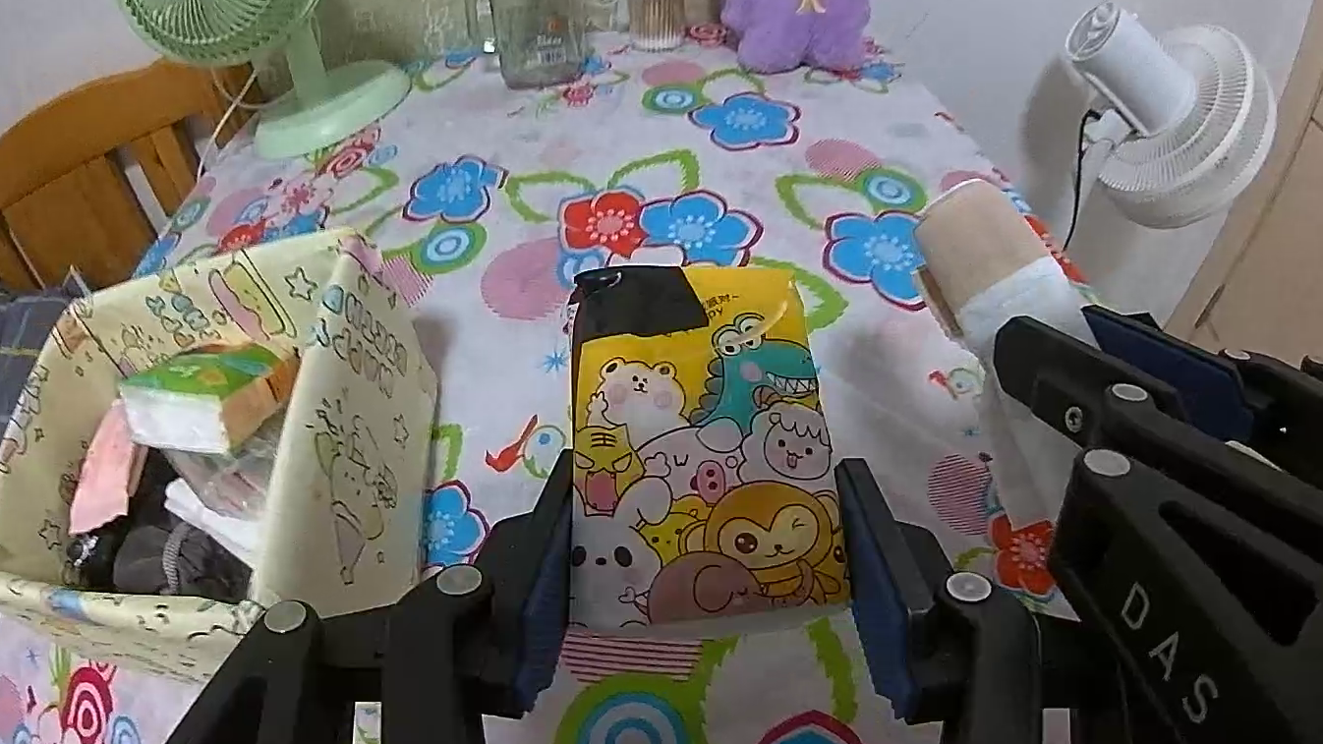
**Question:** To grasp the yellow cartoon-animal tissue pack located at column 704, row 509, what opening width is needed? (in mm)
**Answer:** 47

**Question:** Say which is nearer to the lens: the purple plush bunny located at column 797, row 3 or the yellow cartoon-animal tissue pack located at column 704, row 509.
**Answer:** yellow cartoon-animal tissue pack

